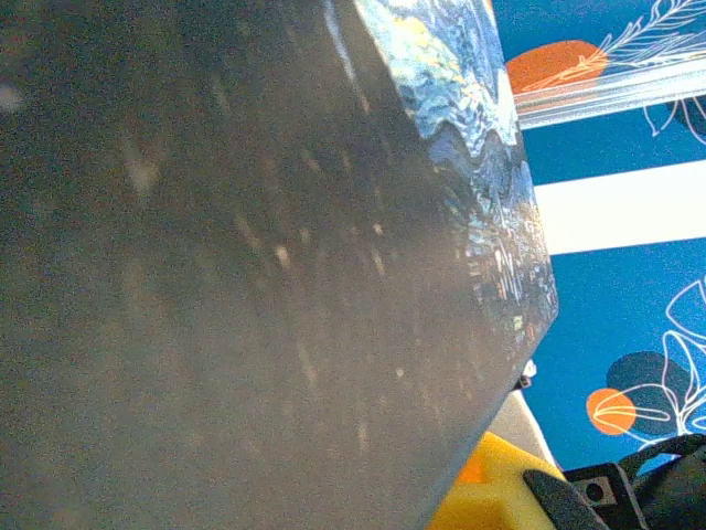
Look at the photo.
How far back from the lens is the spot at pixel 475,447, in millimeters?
~70 mm.
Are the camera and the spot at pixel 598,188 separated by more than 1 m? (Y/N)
N.
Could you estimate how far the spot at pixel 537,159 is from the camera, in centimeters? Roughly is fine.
~68 cm.
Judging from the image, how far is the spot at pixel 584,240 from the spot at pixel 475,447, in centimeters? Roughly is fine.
~66 cm.
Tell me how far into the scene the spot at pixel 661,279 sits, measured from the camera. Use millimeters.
~608 mm.
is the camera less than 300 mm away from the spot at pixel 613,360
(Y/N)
N.
